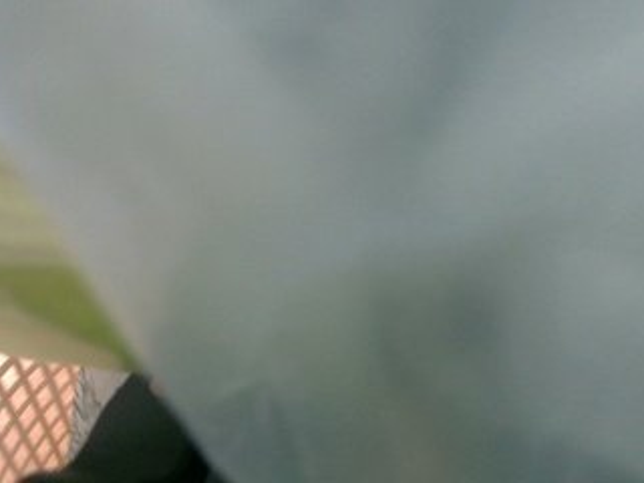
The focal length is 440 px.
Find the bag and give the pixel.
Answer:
(441, 232)

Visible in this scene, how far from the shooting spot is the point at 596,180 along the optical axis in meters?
0.082

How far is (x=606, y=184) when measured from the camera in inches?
3.23

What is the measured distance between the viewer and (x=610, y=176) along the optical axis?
0.082 metres

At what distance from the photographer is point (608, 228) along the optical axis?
0.081 m

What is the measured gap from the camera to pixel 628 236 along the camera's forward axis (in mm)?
81
